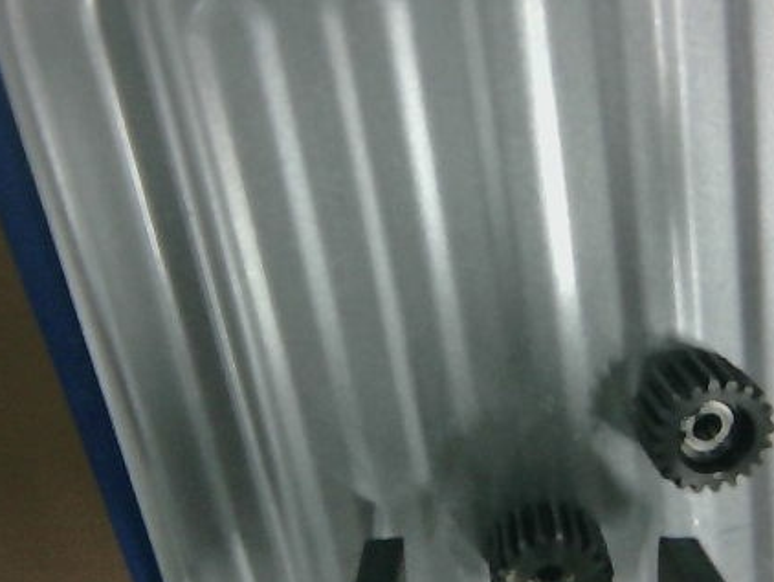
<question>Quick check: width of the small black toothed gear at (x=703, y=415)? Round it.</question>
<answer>Roughly 2 cm.</answer>
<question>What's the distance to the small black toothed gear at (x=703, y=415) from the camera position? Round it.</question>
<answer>Roughly 14 cm.</answer>
